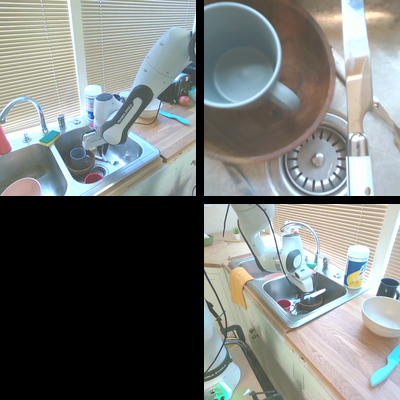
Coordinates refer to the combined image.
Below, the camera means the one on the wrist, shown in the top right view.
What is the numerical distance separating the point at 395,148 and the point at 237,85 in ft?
0.627

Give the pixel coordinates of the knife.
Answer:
(356, 98)

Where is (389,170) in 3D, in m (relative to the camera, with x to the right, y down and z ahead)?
(0.099, 0.081, 0.280)

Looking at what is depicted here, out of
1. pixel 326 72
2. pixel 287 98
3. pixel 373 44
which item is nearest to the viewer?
pixel 287 98

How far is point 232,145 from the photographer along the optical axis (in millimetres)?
249

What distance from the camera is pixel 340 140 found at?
290 millimetres

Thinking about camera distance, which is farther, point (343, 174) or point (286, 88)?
point (343, 174)

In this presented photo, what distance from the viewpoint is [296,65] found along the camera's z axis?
0.290 m

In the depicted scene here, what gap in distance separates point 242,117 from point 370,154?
0.151 m

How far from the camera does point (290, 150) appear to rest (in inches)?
9.03

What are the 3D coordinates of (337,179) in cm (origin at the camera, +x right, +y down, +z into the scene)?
(4.0, 9.2, 28.3)

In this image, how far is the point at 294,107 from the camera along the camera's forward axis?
0.215 meters

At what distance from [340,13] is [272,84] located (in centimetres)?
16.0

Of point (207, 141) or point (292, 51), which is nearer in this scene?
point (207, 141)

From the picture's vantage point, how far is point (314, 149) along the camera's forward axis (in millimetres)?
289

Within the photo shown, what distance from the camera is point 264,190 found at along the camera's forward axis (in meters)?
0.271

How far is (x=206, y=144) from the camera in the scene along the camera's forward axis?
0.233 m

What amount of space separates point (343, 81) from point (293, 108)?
4.14 inches
